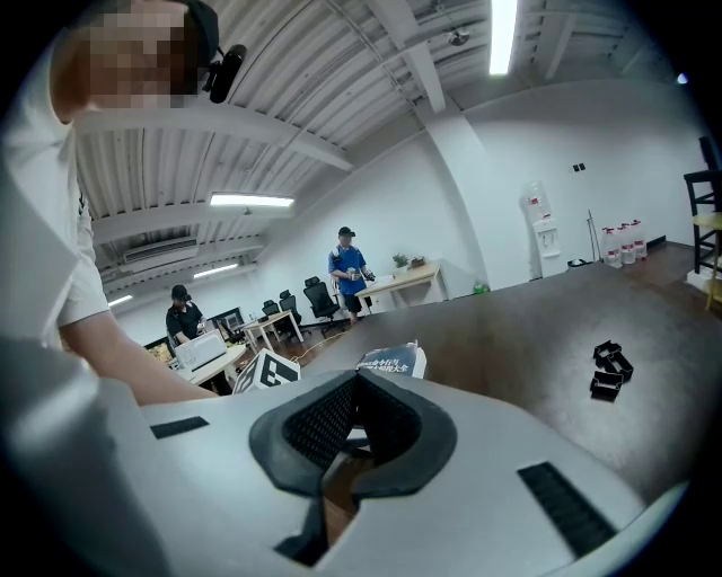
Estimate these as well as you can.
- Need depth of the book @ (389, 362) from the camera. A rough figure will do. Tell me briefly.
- Roughly 0.4 m.
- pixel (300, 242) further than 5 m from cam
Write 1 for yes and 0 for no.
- 0
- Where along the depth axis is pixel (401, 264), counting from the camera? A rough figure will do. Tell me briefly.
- Roughly 2.3 m.
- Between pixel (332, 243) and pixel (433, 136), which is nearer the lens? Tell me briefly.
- Pixel (433, 136) sits closer.
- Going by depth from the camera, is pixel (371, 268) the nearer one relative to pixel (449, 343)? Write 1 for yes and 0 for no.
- 0
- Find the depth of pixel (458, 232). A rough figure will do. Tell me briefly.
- Depth: 2.1 m.
